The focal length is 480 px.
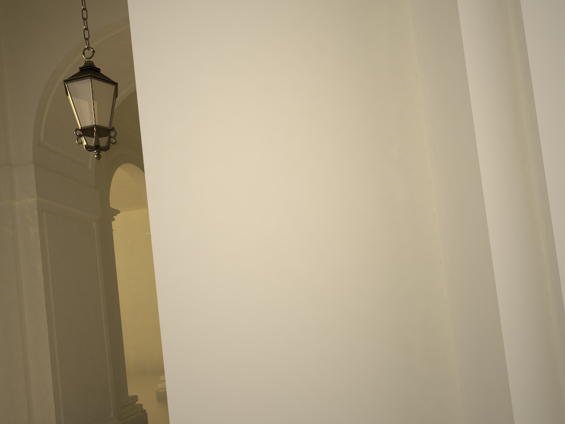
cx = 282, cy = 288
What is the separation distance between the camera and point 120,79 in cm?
706

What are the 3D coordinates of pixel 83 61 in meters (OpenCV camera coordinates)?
(-2.62, -3.00, 6.36)

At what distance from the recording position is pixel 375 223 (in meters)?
0.89

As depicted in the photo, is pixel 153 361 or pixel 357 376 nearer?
pixel 357 376

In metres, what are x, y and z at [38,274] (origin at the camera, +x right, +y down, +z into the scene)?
(-3.07, -0.18, 6.09)

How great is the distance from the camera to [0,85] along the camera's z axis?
20.2ft

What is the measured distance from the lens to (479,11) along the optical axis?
52 centimetres

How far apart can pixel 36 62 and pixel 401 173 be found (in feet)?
22.4

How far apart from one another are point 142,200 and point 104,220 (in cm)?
985

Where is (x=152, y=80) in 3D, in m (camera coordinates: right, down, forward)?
(-0.26, -0.42, 0.98)

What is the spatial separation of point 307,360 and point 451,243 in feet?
1.10

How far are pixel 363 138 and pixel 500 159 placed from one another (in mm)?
420

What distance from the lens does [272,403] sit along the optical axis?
0.92 metres

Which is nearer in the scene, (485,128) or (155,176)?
(485,128)

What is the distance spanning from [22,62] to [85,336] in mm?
3678

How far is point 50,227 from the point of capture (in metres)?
6.34

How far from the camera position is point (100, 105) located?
4.17 metres

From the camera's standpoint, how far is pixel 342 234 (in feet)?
2.96

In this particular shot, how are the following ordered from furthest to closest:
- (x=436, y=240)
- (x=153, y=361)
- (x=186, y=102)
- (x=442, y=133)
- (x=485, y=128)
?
(x=153, y=361), (x=186, y=102), (x=436, y=240), (x=442, y=133), (x=485, y=128)

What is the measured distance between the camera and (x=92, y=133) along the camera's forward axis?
14.1ft

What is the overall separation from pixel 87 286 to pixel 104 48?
3.23 meters

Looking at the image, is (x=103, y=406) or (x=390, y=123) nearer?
(x=390, y=123)

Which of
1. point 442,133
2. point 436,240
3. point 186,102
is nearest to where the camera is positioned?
point 442,133
